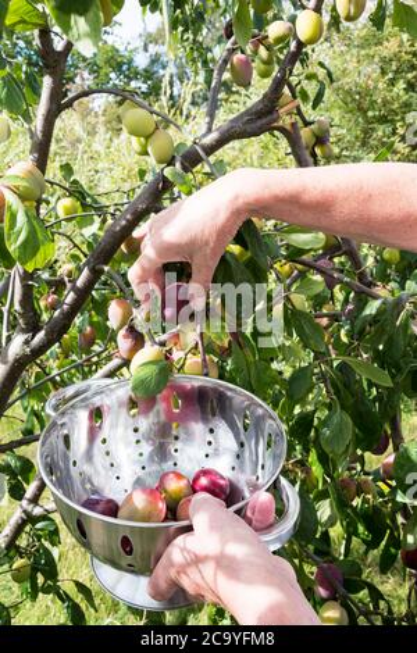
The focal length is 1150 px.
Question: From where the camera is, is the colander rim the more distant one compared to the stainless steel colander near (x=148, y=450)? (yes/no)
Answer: No.

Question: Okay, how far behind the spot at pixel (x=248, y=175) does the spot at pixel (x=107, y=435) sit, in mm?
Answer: My estimate is 189 millimeters.

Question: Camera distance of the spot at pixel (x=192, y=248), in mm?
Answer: The camera is 1056 millimeters from the spot at pixel (x=192, y=248).

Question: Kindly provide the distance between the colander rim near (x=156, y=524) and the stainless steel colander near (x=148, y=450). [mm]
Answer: It's about 295 millimeters.

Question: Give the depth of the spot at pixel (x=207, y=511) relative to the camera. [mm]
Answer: It's 977 millimeters away.

